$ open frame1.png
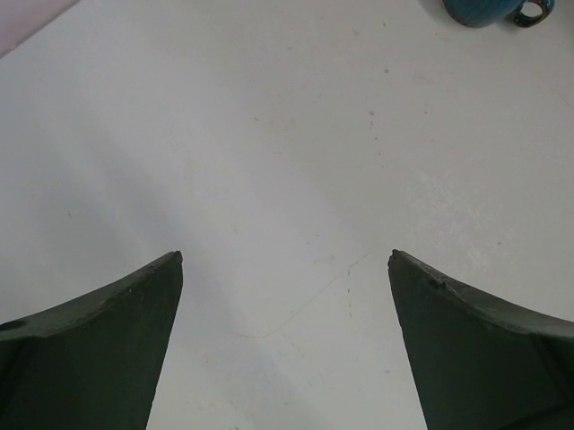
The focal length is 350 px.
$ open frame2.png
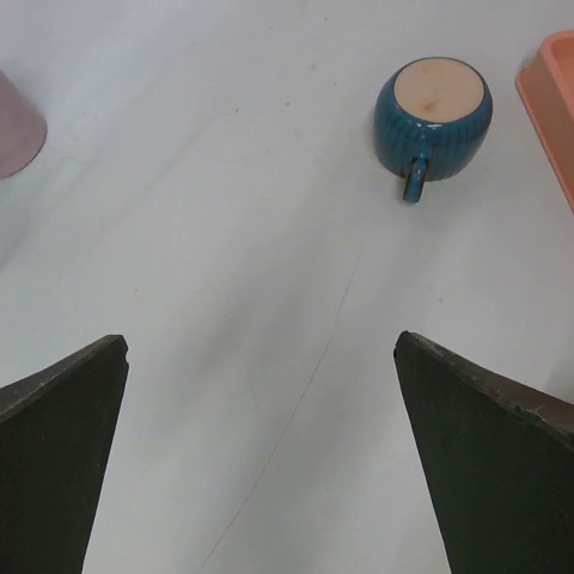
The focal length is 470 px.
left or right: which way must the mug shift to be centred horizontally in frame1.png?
Left.

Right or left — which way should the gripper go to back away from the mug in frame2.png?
Left.

